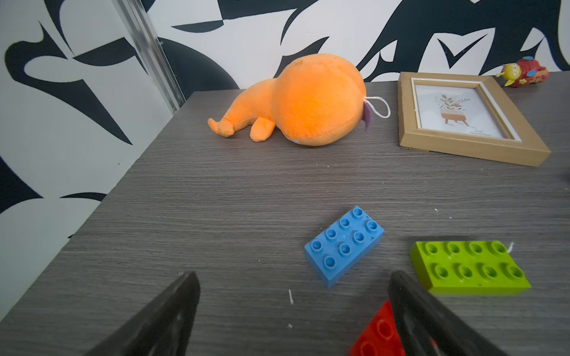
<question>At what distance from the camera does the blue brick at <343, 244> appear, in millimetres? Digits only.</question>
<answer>160</answer>
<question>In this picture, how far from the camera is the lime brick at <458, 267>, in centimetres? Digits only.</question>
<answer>14.3</answer>
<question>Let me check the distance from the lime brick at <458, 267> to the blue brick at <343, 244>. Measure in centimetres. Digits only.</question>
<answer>8.1</answer>
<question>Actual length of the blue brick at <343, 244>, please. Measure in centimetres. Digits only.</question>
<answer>6.5</answer>
